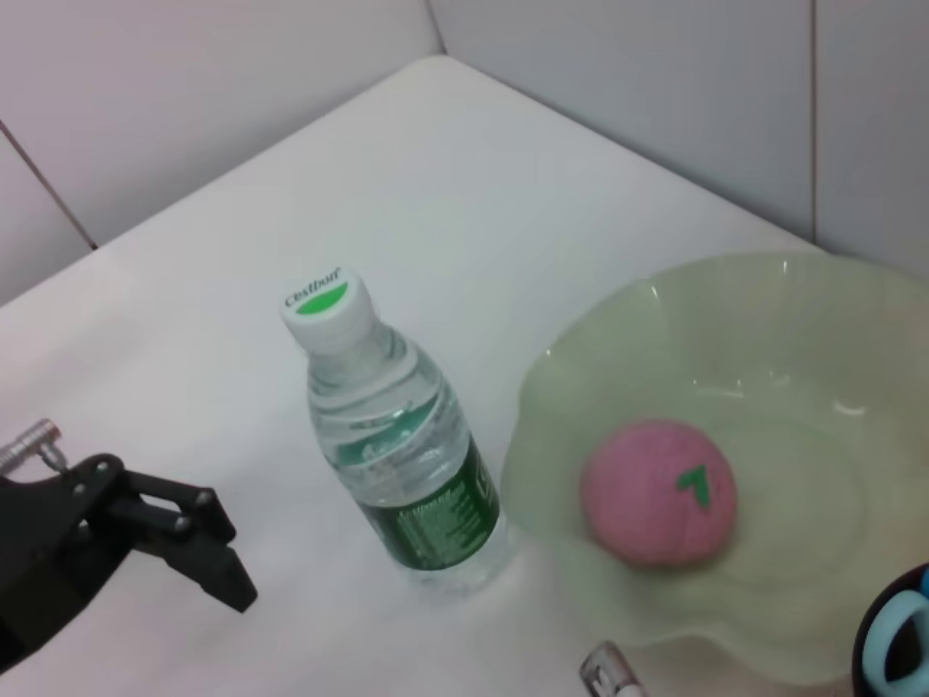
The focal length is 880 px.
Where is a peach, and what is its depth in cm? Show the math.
Pixel: (661, 492)
Opposite edges: (579, 494), (736, 494)
Size in pixels = 736 - 579 = 157 px
Physical size ~ 6.6 cm
Distance = focal length * physical size / size in pixels = 880 * 6.6 / 157 = 37.0 cm
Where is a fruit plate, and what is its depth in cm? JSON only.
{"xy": [813, 321], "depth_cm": 42.8}
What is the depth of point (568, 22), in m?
0.60
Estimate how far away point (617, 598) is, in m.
0.36
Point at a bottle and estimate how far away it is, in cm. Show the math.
Pixel: (394, 437)
Opposite edges: (331, 467), (458, 399)
Size in pixels = sqrt((458 - 331)**2 + (467 - 399)**2) = 144 px
Physical size ~ 5.8 cm
Distance = focal length * physical size / size in pixels = 880 * 5.8 / 144 = 35.4 cm
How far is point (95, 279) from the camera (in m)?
0.69
